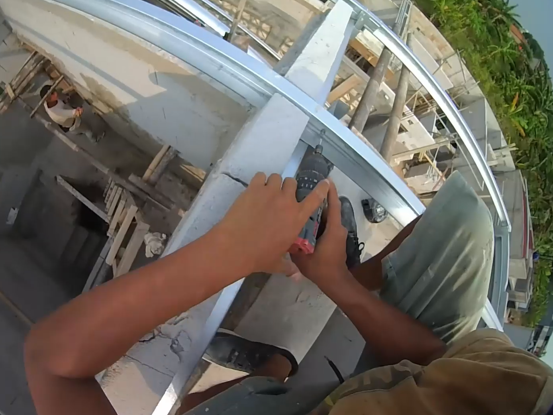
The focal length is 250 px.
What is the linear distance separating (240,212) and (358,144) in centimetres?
30.6

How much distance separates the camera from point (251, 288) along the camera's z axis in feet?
2.105

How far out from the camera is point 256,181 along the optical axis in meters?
0.288

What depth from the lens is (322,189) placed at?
0.298m

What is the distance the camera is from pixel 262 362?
49.3 centimetres

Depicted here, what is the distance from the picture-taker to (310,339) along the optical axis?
0.658 m

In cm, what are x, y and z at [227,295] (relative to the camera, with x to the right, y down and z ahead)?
(-7.0, 13.2, 34.2)

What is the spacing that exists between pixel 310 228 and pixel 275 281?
1.146 feet

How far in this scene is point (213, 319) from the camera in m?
0.321

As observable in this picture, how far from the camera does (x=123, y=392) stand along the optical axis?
189 millimetres

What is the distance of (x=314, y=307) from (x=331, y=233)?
0.423 meters

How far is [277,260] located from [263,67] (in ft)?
1.066

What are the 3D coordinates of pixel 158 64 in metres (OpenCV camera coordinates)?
(-0.392, -0.493, 0.662)

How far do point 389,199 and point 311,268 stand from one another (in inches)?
12.95

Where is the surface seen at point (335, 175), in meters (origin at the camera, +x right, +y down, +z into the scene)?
(0.173, -0.093, 0.700)

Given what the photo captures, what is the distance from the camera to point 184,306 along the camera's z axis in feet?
0.621

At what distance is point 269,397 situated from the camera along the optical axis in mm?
276

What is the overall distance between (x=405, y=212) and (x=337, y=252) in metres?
0.356
